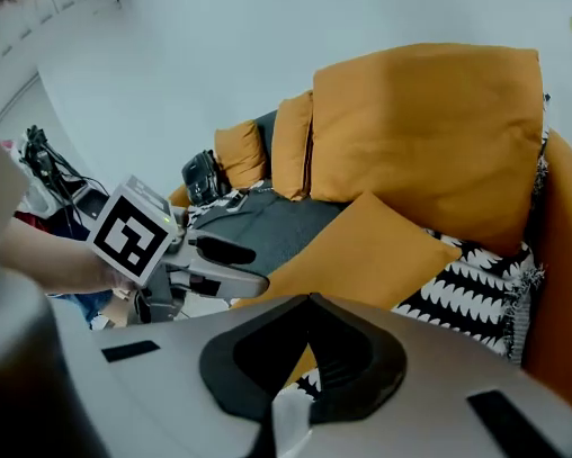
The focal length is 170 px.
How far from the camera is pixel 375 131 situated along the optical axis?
262 mm

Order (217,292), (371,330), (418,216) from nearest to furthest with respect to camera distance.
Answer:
(371,330) < (217,292) < (418,216)

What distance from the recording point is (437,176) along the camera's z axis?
203 mm

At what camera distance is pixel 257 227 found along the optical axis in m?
0.580

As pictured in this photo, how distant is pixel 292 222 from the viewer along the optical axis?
1.662 ft

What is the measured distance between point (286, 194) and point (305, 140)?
19.4cm

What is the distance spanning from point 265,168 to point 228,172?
247 millimetres

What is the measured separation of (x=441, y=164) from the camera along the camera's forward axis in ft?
0.629

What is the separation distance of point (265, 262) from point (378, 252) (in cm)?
30.8

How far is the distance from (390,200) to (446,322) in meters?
0.231

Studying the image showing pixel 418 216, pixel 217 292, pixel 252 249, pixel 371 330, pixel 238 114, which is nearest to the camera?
pixel 371 330

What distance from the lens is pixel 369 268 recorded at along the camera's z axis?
197mm

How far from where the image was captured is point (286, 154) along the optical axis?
526mm

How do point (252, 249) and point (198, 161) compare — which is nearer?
point (252, 249)

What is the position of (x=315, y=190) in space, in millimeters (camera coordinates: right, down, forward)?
(85, -110, 475)

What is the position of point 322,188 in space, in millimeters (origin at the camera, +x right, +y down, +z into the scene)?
(98, -109, 440)

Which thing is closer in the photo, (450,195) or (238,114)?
(450,195)

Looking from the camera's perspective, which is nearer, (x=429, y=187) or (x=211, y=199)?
(x=429, y=187)

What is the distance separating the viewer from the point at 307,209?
50.8 cm

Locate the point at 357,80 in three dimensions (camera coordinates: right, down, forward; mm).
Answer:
(141, -307, 254)

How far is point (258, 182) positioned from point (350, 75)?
615mm

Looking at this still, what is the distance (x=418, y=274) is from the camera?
0.561 ft

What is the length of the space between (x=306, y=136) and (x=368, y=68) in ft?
0.857
